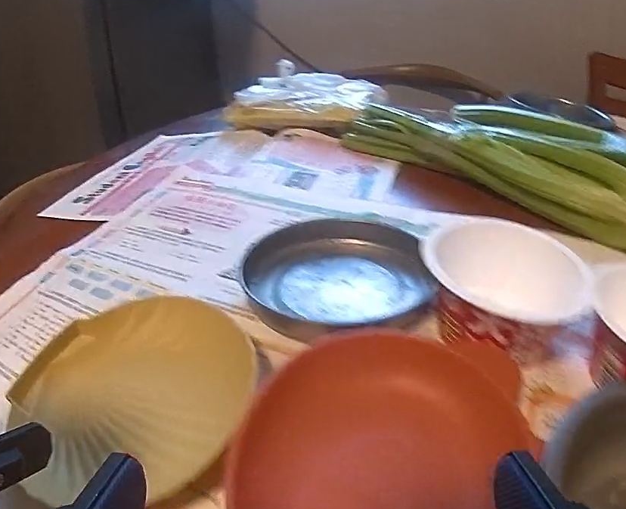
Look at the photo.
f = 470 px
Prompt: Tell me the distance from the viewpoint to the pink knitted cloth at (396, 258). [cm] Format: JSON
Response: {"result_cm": null}

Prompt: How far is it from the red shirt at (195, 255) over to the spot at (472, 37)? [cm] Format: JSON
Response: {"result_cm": null}

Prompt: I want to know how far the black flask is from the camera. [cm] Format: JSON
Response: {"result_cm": null}

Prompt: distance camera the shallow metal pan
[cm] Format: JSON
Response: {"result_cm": 33.6}

